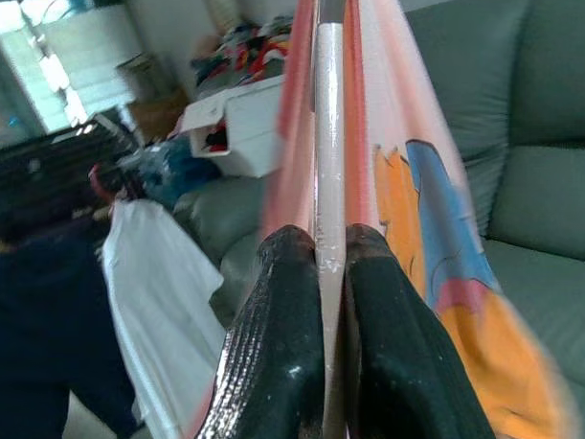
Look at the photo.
does the spot at (312,314) exceed 90 millimetres in distance from the camera no
Please report the distance between the lens and the spot at (332,164). [mm] The camera depth at the spot at (332,164) is 85 millimetres.
Range to the spot at (284,294) (mm)? Relative to the camera, the spot at (284,294) sits at a depth of 66 millimetres.
